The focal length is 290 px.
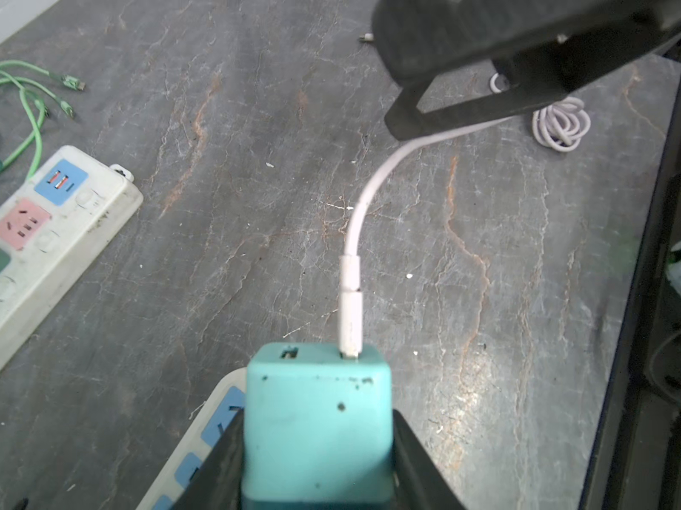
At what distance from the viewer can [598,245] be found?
262 millimetres

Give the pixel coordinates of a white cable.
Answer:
[355,230]

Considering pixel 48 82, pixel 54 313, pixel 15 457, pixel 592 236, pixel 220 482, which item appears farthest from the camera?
pixel 48 82

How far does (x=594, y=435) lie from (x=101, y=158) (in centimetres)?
47.1

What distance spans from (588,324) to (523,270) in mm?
57

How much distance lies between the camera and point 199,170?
0.888ft

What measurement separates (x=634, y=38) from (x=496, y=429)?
210 mm

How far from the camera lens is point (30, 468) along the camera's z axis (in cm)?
18.0

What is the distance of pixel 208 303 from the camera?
0.227 m

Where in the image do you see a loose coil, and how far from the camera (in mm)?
(562,126), 303 mm

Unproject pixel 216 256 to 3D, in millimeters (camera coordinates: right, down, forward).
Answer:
(-110, 1, 241)

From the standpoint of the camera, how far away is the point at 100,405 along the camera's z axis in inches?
7.73

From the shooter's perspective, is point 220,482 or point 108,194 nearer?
point 220,482

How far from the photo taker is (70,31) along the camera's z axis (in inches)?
13.13

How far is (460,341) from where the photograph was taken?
22.7cm

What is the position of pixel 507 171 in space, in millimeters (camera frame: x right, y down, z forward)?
(157, -74, 285)

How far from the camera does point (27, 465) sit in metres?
0.181

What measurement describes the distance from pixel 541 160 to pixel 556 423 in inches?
8.48

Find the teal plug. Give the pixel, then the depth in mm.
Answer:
(318,420), 74 mm

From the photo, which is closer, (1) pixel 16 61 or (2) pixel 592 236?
(2) pixel 592 236
